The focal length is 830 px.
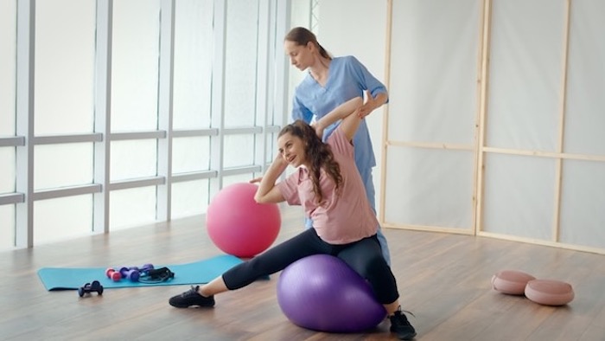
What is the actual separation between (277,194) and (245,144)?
4355 mm

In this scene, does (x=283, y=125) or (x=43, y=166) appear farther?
(x=283, y=125)

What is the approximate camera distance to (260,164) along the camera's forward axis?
8.37 meters

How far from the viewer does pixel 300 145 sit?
3.69m

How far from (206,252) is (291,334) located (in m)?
2.00

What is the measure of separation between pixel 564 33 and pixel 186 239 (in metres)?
3.17

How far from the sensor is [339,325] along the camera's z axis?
377 cm

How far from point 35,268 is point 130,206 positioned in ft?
6.06

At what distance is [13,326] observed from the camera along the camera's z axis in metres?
3.79

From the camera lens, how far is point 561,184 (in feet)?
20.4

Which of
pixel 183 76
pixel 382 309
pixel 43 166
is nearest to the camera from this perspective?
pixel 382 309

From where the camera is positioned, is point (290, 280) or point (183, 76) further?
point (183, 76)

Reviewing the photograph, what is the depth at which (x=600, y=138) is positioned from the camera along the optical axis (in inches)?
238

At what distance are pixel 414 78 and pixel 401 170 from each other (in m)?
0.76

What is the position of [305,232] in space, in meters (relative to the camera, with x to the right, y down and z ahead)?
(0.01, 0.29, 3.92)

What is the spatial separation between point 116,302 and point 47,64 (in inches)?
91.0

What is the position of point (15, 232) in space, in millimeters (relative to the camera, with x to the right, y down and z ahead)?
(-1961, 423, 5707)

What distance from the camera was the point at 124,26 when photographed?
258 inches

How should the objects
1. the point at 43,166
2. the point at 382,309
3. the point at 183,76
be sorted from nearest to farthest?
1. the point at 382,309
2. the point at 43,166
3. the point at 183,76

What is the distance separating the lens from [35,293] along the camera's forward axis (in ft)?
14.5

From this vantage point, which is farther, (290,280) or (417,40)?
(417,40)

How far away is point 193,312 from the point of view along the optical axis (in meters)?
4.13

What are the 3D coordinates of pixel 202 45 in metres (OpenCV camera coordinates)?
(-0.89, -1.11, 7.39)
